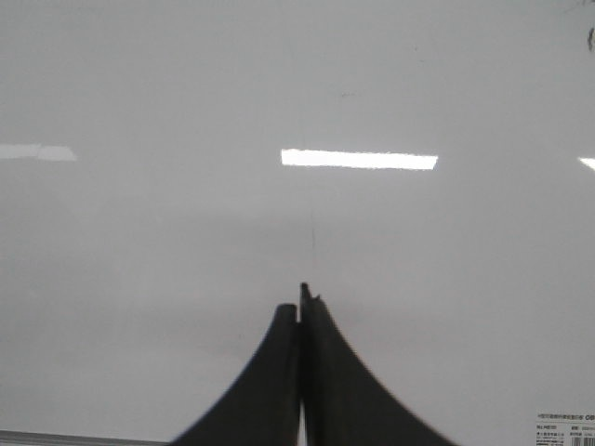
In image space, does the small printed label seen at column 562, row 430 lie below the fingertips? yes
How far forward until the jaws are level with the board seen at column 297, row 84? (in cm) 22.0
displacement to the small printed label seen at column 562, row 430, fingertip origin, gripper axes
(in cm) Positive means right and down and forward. (16.8, 16.3, 13.0)
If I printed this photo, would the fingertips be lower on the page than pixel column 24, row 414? no
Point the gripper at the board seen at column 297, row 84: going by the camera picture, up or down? up
